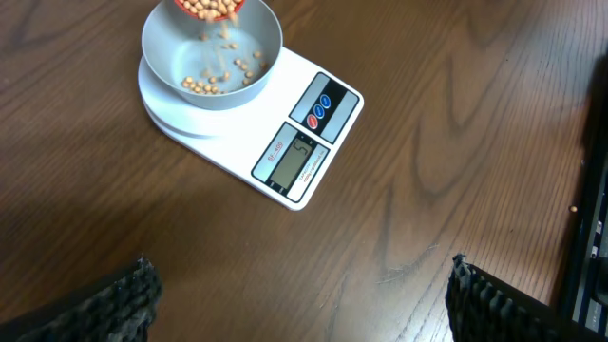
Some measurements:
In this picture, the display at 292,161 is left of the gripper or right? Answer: The display at 292,161? left.
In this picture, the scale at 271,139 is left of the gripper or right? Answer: The scale at 271,139? left.
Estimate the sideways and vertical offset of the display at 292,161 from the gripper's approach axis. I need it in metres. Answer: Shift 0.014 metres left and 0.056 metres down.
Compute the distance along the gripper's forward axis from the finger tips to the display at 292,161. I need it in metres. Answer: About 0.211 metres, forward only.
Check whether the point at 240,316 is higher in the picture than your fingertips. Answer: No.
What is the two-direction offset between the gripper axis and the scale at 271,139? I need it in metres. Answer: The gripper should go 0.035 metres left and 0.036 metres down.
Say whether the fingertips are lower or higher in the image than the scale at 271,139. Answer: The fingertips are lower in the image.
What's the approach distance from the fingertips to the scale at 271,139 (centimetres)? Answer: 22.3 centimetres along the approach axis.
